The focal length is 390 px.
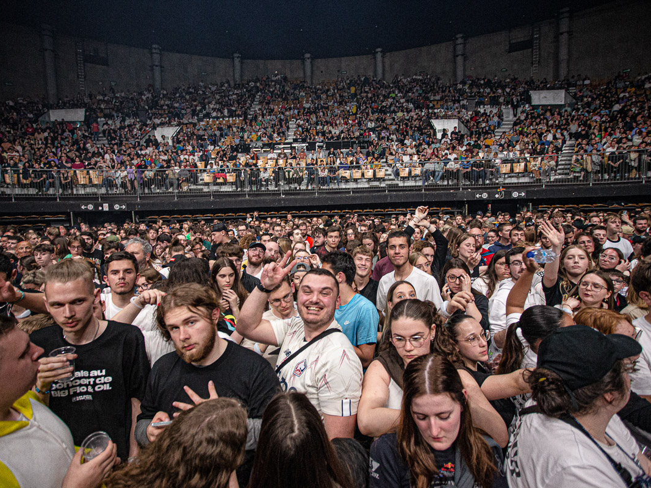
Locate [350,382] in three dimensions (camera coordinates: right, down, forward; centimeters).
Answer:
(14, 80, 226)

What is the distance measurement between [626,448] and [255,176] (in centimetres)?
1749

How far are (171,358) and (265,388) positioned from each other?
23.3 inches

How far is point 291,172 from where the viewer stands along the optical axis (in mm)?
18133

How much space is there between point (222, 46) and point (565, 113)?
87.1 feet

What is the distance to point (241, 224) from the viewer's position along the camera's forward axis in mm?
11143

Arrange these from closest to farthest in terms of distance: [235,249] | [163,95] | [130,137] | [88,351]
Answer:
[88,351]
[235,249]
[130,137]
[163,95]

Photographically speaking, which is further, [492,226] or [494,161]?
[494,161]

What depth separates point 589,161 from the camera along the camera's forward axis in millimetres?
16264

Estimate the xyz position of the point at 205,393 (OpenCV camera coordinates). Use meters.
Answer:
(-0.64, 0.80, 2.11)

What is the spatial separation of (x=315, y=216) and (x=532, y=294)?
15.3 metres

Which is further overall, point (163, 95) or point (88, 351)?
point (163, 95)

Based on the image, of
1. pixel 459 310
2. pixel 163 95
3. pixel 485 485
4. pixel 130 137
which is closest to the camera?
pixel 485 485

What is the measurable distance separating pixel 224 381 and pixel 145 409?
506 millimetres

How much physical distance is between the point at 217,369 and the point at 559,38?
3476 centimetres

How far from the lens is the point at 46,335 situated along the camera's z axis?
237 cm

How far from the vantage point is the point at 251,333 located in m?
2.97

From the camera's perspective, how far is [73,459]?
1684mm

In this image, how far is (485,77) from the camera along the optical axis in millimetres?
30352

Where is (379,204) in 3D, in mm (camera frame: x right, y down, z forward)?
(2660, -1957, 19343)

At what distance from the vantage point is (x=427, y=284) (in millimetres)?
4538

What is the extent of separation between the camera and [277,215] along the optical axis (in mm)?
19347

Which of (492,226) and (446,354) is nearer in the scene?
(446,354)
